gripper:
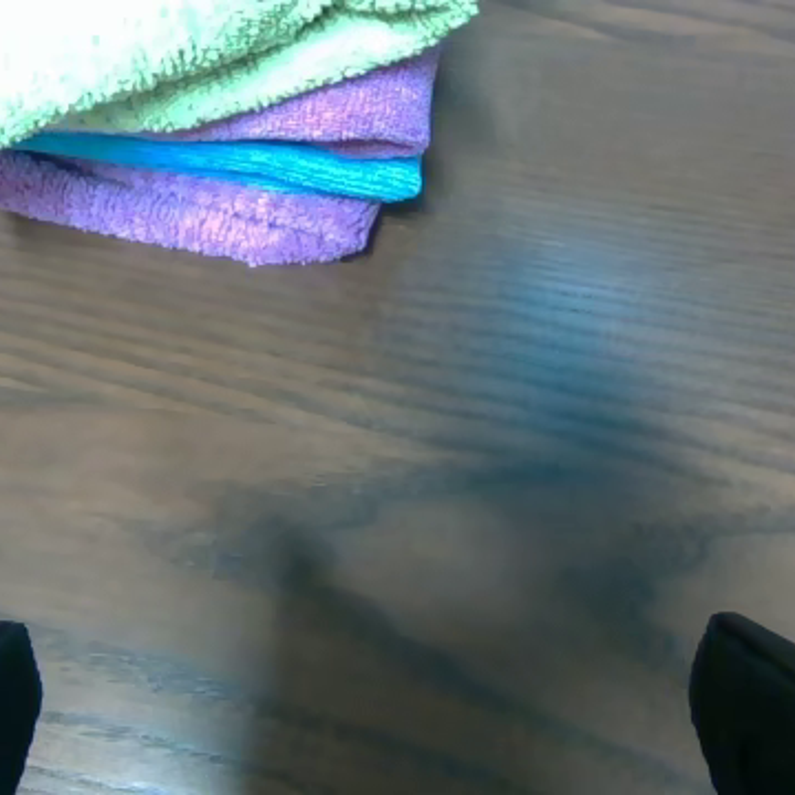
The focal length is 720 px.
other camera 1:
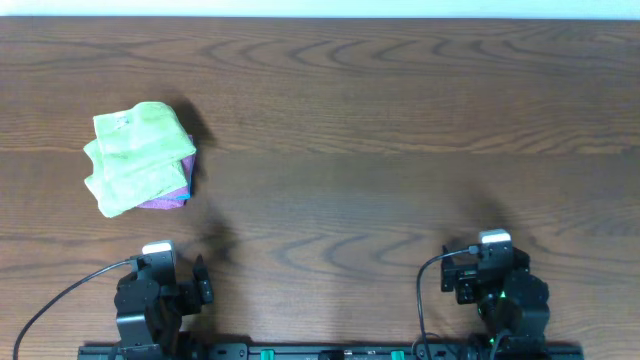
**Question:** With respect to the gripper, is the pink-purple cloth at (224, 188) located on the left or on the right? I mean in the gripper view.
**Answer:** left

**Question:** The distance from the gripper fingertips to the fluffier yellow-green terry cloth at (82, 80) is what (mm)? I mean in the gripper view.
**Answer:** 139 mm

